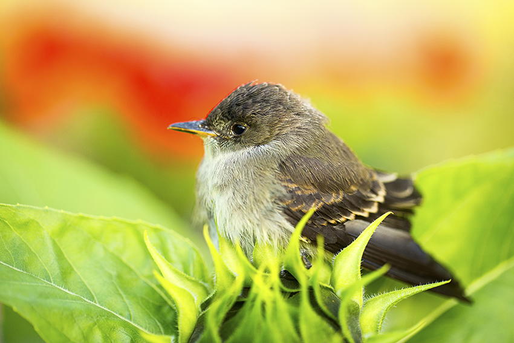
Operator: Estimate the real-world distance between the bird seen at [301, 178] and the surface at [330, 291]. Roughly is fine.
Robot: 6 cm
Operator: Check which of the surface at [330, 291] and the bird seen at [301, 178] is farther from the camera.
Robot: The bird seen at [301, 178]
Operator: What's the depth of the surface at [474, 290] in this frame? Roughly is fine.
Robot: 22 cm
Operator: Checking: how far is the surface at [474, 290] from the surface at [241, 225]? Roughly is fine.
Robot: 10 cm
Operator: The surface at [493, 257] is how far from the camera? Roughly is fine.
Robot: 22 cm
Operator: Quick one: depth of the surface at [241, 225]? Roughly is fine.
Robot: 20 cm
